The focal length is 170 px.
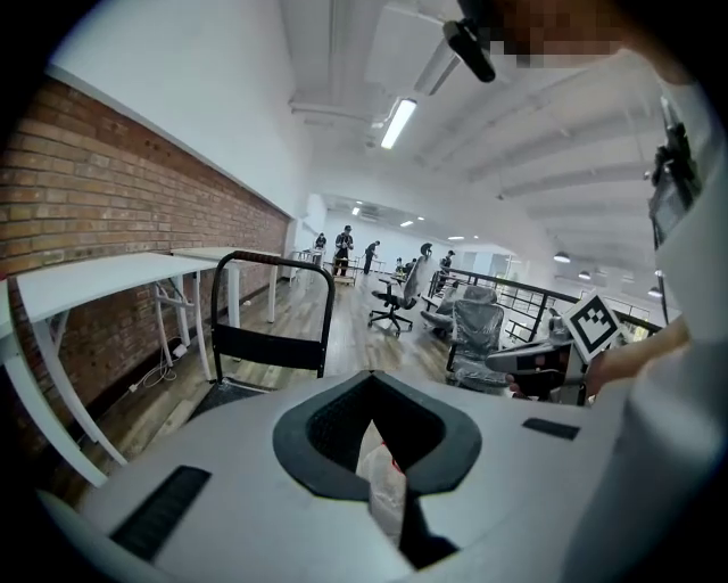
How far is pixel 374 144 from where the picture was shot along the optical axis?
2.440 metres

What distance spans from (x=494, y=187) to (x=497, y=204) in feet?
1.641

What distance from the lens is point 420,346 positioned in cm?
190.2

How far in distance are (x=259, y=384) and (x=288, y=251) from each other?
3.164 meters

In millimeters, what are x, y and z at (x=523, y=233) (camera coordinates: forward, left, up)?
(4103, -4827, 1749)

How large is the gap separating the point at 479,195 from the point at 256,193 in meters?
4.960

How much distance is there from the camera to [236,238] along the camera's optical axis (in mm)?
1614

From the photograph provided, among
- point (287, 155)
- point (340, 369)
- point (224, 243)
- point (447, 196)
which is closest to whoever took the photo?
point (340, 369)

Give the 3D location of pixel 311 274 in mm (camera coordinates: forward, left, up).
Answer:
(4940, 1691, 456)

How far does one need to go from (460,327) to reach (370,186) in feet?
11.356

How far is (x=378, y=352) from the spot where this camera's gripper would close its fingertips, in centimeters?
162.5

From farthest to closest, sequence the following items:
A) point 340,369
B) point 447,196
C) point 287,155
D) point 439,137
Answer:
point 447,196
point 439,137
point 287,155
point 340,369

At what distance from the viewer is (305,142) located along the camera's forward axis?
99.45 inches

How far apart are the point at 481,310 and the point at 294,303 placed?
2432 mm

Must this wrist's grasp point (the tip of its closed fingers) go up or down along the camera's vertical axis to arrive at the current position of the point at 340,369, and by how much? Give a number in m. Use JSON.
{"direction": "down", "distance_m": 0.572}

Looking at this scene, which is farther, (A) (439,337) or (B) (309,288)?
(B) (309,288)

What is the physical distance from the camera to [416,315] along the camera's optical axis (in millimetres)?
3037

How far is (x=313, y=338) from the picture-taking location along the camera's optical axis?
1638mm

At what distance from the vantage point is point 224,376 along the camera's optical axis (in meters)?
0.863

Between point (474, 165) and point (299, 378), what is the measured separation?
193.81 inches

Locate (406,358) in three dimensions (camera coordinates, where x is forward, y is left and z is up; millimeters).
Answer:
(1623, -384, -676)

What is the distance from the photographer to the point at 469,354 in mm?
1378

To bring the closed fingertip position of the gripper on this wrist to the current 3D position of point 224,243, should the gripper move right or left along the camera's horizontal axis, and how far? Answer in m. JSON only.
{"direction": "left", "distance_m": 1.470}

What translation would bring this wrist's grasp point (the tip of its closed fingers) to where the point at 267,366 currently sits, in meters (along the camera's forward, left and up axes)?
(0.988, 0.743, -0.504)

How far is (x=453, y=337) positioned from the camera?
151.2cm

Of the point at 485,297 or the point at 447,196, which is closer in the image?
the point at 485,297

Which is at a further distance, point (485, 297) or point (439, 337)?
point (439, 337)
